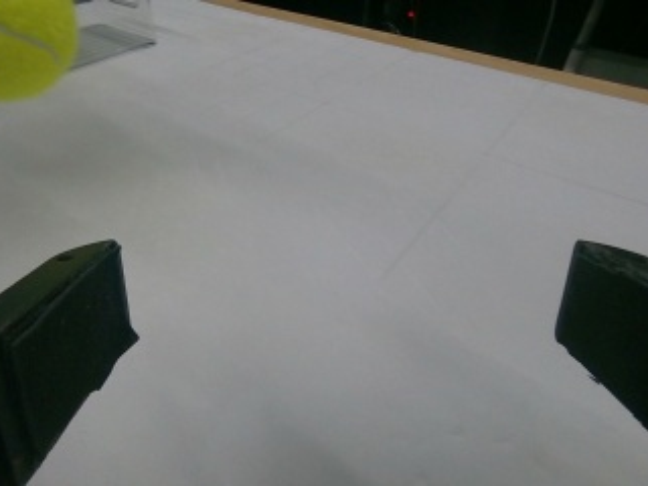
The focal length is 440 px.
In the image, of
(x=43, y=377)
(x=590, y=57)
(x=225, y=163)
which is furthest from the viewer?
(x=590, y=57)

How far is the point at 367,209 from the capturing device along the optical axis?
0.226 m

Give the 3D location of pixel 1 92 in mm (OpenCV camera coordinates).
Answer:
(-119, -56, 156)

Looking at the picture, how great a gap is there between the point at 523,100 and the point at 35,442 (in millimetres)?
363

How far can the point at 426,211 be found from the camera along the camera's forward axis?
228 millimetres

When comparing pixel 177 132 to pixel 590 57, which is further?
pixel 590 57

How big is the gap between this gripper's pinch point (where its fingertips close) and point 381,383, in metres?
0.060

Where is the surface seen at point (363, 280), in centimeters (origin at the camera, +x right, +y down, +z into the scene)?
(1.7, 1.6, 18.9)

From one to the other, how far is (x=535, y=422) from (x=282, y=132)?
8.39 inches

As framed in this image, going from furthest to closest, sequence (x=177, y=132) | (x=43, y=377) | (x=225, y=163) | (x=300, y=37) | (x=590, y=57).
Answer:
1. (x=590, y=57)
2. (x=300, y=37)
3. (x=177, y=132)
4. (x=225, y=163)
5. (x=43, y=377)

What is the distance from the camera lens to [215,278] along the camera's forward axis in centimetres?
18.5

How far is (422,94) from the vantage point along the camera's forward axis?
0.339 metres

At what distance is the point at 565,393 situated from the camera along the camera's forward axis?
0.153m

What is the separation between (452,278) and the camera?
19.2 centimetres

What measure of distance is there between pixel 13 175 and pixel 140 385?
16.6 centimetres

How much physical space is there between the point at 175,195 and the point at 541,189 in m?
0.199

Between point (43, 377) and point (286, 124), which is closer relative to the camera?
point (43, 377)

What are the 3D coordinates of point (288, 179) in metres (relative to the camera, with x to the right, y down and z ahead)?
(-0.020, -0.035, 0.243)

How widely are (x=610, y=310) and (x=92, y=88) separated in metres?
0.357

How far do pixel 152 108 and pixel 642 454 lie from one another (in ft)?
1.040

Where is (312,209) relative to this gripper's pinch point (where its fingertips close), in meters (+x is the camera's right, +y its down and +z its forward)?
(-0.010, -0.023, 0.112)

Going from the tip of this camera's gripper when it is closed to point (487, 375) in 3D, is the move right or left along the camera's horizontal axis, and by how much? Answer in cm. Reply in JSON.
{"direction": "right", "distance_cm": 5.3}

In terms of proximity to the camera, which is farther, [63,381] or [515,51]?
[515,51]

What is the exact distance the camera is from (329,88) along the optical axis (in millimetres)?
342

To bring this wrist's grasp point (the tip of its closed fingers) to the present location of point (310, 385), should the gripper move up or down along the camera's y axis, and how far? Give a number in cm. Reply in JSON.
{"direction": "down", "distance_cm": 4.2}

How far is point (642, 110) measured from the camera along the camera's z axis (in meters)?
0.331

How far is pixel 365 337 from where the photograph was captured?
166 mm
